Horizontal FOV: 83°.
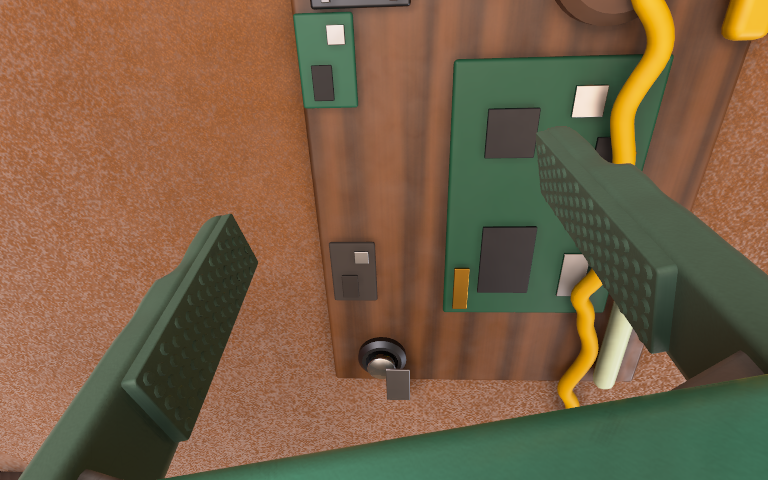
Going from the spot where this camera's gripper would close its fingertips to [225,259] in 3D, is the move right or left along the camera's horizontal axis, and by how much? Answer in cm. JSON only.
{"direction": "left", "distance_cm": 5.0}

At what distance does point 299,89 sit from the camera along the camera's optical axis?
17.41 inches

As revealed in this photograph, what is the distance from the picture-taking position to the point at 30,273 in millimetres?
574

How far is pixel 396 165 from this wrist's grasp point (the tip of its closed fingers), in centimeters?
32.7

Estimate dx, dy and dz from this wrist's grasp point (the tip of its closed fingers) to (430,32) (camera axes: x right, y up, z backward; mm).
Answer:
(43, 179, -255)

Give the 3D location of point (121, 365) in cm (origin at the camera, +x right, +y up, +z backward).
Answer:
(-5.6, -2.7, -9.2)

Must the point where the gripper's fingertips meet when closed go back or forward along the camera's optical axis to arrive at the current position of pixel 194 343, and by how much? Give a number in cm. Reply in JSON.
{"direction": "back", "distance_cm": 3.6}

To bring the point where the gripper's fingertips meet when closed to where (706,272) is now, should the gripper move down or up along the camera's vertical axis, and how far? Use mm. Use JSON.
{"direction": "down", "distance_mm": 18}

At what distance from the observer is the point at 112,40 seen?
42.7 cm

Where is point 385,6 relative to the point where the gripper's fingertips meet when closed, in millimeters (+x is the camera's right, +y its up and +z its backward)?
(1, 195, -240)

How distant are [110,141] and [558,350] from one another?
0.604 metres

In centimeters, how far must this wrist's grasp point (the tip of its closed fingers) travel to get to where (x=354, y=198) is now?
34.4

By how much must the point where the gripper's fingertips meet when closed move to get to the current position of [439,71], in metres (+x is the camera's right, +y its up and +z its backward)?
(0.053, 0.149, -0.271)

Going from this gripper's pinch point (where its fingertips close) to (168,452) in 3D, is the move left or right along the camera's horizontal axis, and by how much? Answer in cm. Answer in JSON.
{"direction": "left", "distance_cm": 4.9}

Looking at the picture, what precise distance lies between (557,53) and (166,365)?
423mm

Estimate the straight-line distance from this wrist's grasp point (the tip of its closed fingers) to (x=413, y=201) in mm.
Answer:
342

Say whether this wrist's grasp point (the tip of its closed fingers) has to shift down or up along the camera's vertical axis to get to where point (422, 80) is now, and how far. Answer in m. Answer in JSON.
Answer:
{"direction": "up", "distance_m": 0.142}

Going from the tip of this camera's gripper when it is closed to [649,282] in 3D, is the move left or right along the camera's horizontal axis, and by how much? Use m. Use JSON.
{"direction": "right", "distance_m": 0.048}

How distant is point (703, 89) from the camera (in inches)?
16.31

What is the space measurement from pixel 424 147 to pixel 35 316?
23.31 inches
